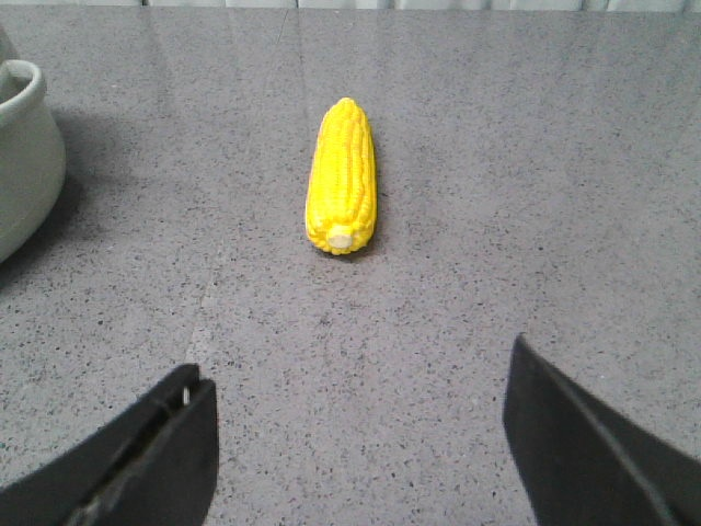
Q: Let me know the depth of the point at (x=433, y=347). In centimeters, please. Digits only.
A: 33.9
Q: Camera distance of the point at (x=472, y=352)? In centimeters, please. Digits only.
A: 33.6
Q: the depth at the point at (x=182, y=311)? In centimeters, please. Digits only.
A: 36.0
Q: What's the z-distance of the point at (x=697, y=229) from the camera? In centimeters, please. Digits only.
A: 41.0
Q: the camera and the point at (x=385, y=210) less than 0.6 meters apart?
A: yes
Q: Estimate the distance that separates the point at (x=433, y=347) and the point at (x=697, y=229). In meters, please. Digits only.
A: 0.234
